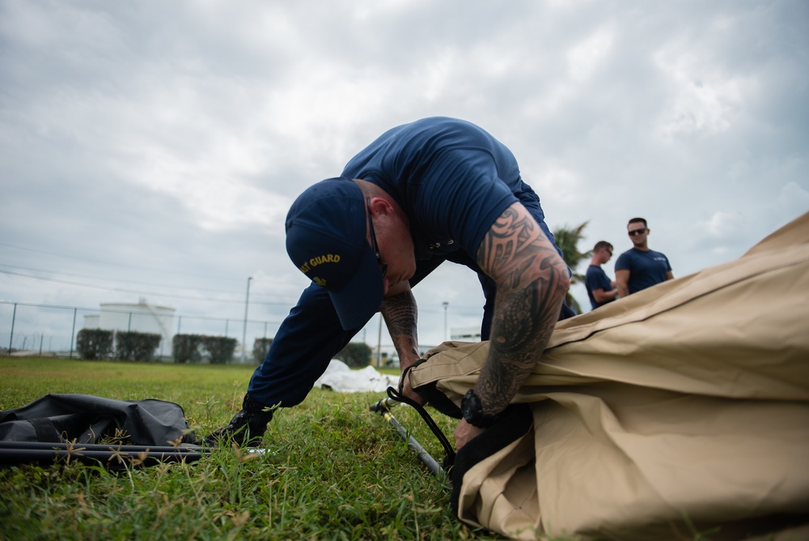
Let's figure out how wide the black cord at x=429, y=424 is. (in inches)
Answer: 0.6 in
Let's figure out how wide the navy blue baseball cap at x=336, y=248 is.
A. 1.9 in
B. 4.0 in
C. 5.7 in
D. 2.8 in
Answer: C
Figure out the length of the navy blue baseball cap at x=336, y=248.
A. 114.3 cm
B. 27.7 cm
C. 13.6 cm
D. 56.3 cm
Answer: B
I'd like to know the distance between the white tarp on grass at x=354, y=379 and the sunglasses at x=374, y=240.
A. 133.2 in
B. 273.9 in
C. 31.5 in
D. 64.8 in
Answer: A
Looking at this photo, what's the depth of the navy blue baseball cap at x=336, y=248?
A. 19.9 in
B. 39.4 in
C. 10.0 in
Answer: B
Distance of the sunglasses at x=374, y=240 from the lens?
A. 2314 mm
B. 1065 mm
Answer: B
